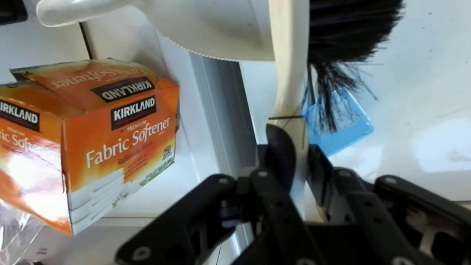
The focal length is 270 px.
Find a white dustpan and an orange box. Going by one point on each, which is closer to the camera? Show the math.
White dustpan: pixel (218, 28), depth: about 32.5 cm
Orange box: pixel (89, 109), depth: about 24.1 cm
Compare the depths: 24.1 < 32.5
Closer: orange box
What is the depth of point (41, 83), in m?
0.247
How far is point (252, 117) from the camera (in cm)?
36.8
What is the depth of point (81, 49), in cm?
39.5
